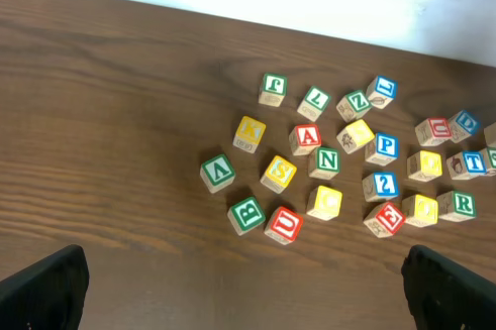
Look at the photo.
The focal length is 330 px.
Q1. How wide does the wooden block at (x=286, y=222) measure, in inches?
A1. 1.3 in

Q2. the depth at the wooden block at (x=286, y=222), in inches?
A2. 14.3 in

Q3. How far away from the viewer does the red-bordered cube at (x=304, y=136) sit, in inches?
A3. 16.2 in

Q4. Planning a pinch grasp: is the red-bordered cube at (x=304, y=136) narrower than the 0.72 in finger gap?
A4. no

